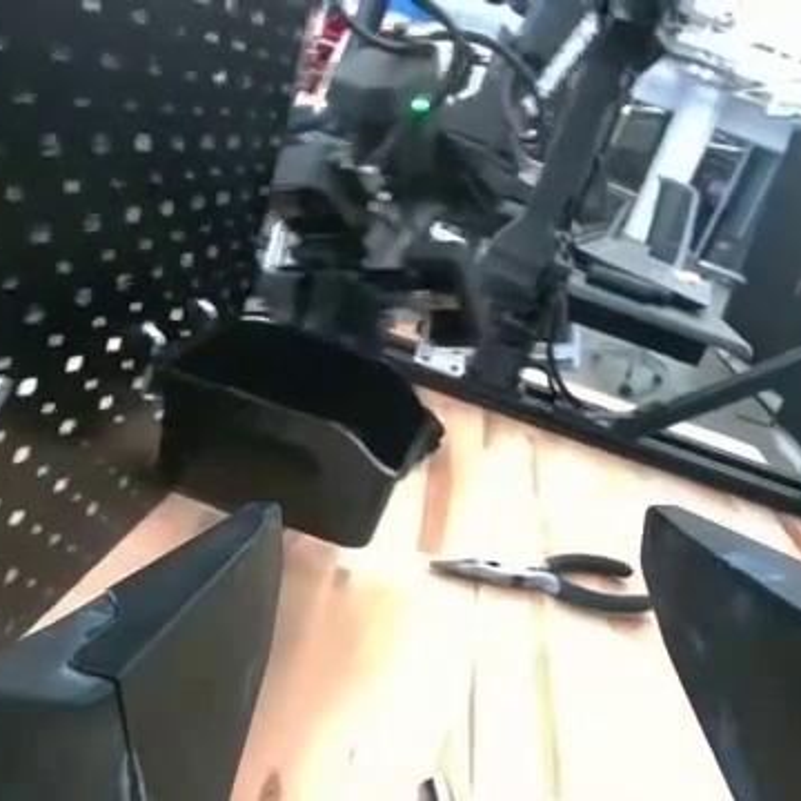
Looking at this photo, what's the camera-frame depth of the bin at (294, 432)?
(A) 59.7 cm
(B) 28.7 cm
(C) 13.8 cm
(B)
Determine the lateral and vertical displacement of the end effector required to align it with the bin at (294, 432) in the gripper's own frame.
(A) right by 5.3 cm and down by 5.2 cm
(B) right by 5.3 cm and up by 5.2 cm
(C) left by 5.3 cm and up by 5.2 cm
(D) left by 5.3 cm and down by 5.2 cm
(D)
